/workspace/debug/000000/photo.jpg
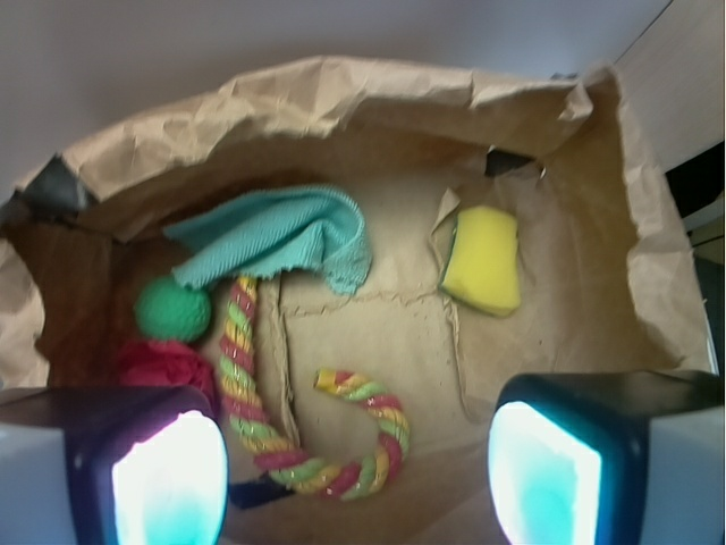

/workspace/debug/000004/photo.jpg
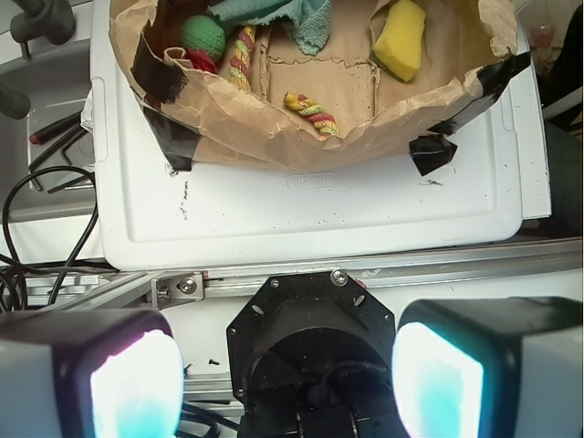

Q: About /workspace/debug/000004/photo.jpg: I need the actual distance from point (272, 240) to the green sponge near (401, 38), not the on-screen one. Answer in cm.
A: 21.9 centimeters.
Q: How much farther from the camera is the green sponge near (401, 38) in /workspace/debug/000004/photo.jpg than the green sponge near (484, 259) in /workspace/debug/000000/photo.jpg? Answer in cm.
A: 4.8 centimeters.
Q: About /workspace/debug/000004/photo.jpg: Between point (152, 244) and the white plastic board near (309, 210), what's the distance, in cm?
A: 16.0 centimeters.
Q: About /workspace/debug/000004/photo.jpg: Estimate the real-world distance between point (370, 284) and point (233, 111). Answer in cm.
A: 21.4 centimeters.
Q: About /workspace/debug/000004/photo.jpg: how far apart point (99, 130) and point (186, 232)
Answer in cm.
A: 14.0 centimeters.
